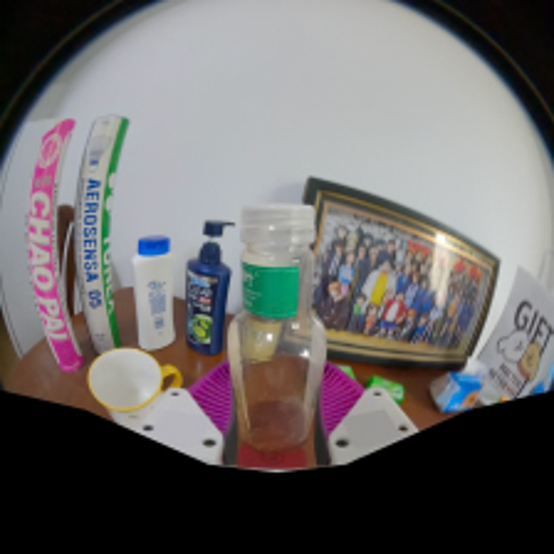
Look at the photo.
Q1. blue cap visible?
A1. Yes.

